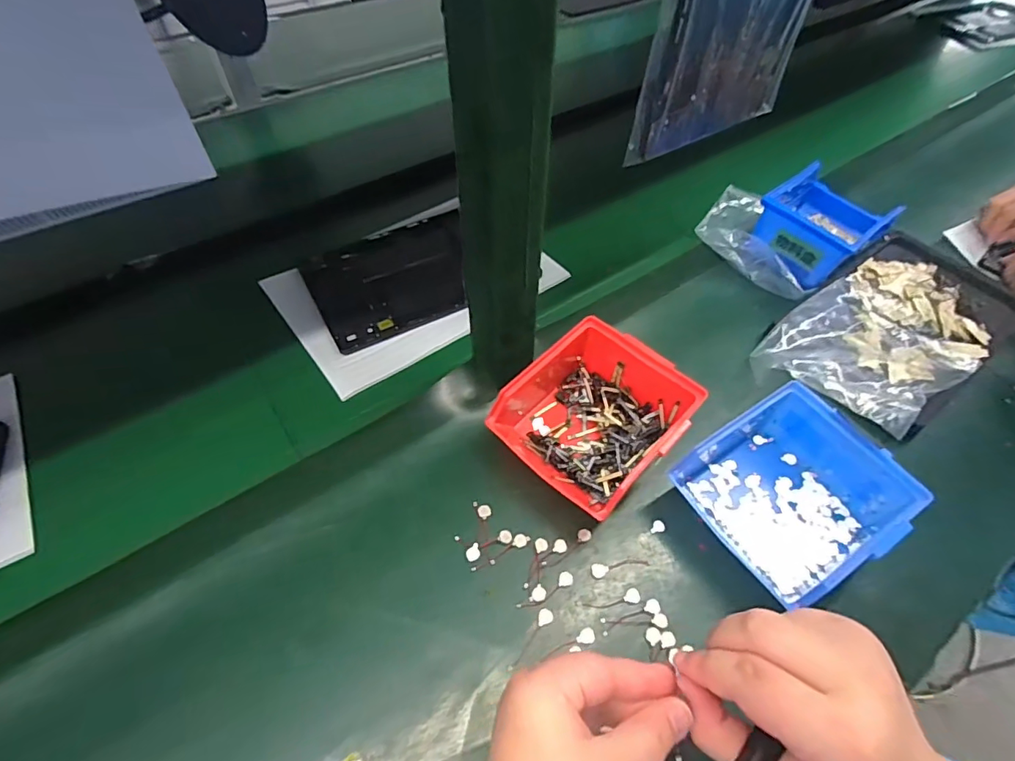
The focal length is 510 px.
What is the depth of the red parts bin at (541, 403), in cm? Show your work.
Edges: (654, 350), (536, 474)
True span ≈ 14.1 cm
Span in the image = √((654 − 536)² + (474 − 350)²) = 171 px
Distance from the camera = focal length × true span ÷ span in the image = 510 × 14.1 ÷ 171 = 42.1 cm
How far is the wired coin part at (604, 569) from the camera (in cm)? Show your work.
Edges: (590, 571), (649, 564)
True span ≈ 4.4 cm
Span in the image = √((649 − 590)² + (571 − 564)²) = 59 px
Distance from the camera = focal length × true span ÷ span in the image = 510 × 4.4 ÷ 59 = 38.0 cm
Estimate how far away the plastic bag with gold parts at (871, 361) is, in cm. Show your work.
Edges: (750, 359), (991, 337)
True span ≈ 23.2 cm
Span in the image = √((991 − 750)² + (359 − 337)²) = 242 px
Distance from the camera = focal length × true span ÷ span in the image = 510 × 23.2 ÷ 242 = 48.9 cm
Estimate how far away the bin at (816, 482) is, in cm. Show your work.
Edges: (741, 415), (880, 557)
True span ≈ 15.1 cm
Span in the image = √((880 − 741)² + (557 − 415)²) = 199 px
Distance from the camera = focal length × true span ÷ span in the image = 510 × 15.1 ÷ 199 = 38.7 cm
